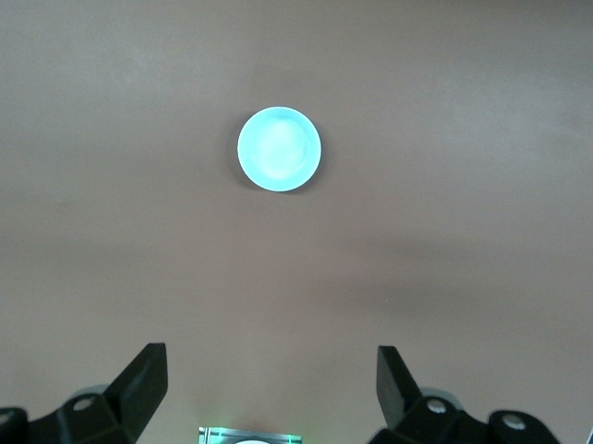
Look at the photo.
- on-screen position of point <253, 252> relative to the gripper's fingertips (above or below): above
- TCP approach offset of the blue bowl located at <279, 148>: 16.1 inches
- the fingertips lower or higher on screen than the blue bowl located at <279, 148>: lower
